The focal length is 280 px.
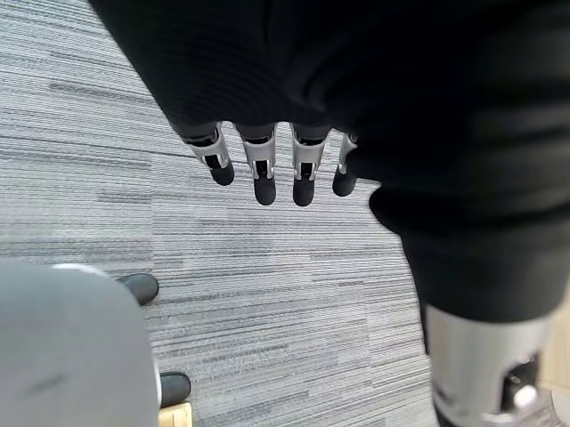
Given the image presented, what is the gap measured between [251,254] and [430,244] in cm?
50.6

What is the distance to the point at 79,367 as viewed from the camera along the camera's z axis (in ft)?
0.539

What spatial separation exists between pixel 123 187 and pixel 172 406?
15.98 inches

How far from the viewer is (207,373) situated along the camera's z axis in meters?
0.518

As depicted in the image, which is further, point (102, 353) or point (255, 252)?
point (255, 252)

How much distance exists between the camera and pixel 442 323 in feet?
0.245

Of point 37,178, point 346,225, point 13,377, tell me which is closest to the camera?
point 13,377

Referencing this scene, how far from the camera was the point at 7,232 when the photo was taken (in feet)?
1.436

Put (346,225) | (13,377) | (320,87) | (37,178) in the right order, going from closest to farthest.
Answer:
(320,87), (13,377), (37,178), (346,225)

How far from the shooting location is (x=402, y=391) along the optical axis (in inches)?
27.51

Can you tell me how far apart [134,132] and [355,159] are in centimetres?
58.5

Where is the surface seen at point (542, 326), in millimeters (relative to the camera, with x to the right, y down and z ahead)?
(55, 21, 60)

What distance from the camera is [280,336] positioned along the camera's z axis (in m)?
0.571

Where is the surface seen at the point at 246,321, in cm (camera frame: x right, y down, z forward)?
(-8.8, 18.1, 54.7)

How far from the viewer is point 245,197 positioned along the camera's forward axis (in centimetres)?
55.6

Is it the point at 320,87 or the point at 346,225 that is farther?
the point at 346,225

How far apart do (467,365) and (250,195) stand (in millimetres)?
515

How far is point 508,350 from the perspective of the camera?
6.6 cm

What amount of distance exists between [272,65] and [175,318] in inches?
20.36

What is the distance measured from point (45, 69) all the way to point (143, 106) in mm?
157

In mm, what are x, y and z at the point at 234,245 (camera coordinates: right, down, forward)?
(-111, 32, 543)

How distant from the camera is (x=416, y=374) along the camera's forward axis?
723 millimetres

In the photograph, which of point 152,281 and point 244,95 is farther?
point 152,281
